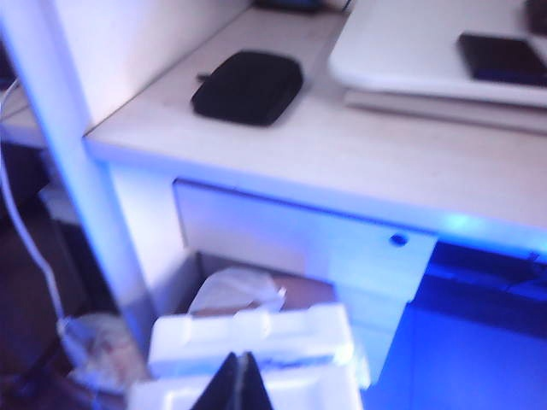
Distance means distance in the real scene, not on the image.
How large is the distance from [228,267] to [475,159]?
0.47m

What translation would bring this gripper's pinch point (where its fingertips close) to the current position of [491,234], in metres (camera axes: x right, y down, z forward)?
(0.190, -0.014, 0.240)

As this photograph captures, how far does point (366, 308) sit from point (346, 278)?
0.12 metres

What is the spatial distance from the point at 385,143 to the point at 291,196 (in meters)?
0.12

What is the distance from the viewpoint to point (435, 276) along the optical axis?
1.19 metres

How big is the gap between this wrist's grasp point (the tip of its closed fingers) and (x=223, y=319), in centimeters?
45.0

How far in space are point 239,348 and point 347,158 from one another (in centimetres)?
27.9

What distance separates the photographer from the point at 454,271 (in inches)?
46.41

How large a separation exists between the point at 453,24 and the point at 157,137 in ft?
1.43

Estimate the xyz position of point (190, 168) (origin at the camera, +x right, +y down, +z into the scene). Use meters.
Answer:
(-0.090, -0.037, 0.385)

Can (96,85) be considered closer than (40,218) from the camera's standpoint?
Yes

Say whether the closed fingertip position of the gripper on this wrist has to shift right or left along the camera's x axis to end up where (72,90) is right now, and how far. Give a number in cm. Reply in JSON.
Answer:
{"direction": "left", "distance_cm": 19.3}

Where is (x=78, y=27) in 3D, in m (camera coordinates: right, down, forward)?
(-0.191, -0.168, 0.367)

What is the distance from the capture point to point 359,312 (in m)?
0.72

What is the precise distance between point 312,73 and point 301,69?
6.2 cm

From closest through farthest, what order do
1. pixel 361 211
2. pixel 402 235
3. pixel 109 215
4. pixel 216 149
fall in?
1. pixel 361 211
2. pixel 216 149
3. pixel 109 215
4. pixel 402 235

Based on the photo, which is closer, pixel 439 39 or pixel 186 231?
pixel 439 39

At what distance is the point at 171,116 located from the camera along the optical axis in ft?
1.45

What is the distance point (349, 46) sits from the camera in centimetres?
47.0

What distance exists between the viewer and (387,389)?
934 mm

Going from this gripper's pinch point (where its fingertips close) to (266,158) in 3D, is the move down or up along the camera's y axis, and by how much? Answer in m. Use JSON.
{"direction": "up", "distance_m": 0.085}

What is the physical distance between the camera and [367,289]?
2.184 ft

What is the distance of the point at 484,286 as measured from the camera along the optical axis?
1165mm

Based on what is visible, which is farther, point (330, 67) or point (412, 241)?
point (412, 241)

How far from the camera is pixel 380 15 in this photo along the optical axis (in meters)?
0.57

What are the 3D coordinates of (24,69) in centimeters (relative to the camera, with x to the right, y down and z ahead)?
(-21.8, -11.6, 33.1)

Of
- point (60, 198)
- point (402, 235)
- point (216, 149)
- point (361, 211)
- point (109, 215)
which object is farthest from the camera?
point (60, 198)
